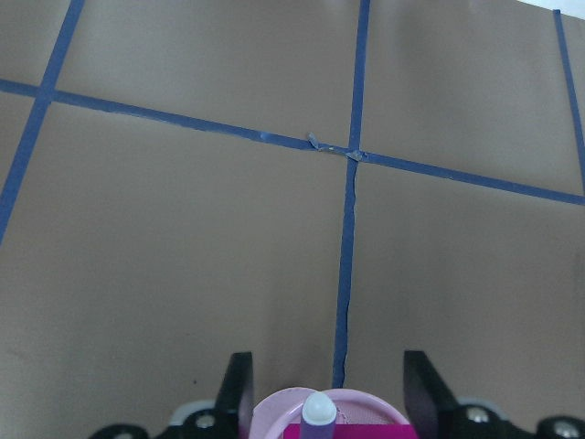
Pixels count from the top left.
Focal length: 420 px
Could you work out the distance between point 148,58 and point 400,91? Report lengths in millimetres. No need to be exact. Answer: Around 227 mm
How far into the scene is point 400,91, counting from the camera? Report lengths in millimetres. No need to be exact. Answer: Around 400 mm
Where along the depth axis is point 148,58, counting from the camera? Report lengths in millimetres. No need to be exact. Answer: Around 349 mm
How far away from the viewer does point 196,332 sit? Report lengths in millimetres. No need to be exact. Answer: Around 292 mm
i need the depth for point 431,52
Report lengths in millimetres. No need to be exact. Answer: Around 424 mm
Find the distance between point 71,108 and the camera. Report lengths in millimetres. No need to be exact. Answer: Around 321 mm
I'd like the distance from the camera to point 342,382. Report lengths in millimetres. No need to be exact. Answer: Around 304 mm
